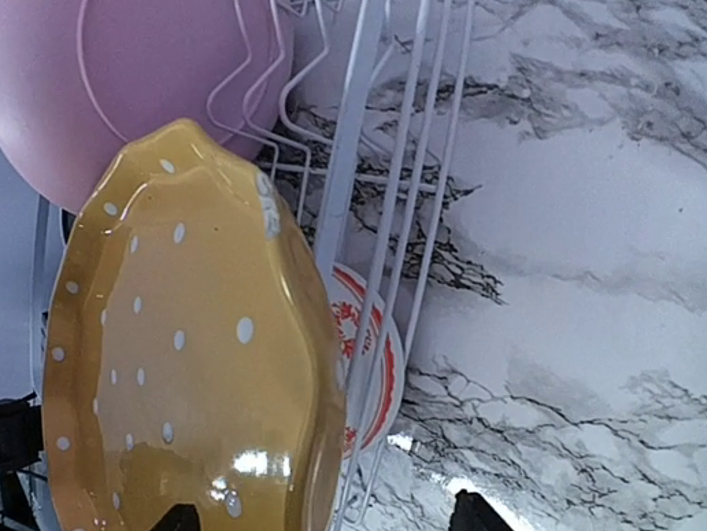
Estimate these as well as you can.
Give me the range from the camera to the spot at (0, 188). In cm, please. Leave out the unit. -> 50.0
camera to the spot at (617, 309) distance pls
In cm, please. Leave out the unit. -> 18.8
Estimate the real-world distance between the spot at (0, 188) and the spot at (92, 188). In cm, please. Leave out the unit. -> 46.1
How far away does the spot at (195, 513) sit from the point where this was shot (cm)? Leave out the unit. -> 8.4
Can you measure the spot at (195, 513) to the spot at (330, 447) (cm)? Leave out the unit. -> 3.3
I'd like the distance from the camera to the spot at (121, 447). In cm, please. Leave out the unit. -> 18.0
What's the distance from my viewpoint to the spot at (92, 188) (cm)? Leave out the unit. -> 20.0
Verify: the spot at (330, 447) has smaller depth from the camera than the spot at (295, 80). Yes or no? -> Yes
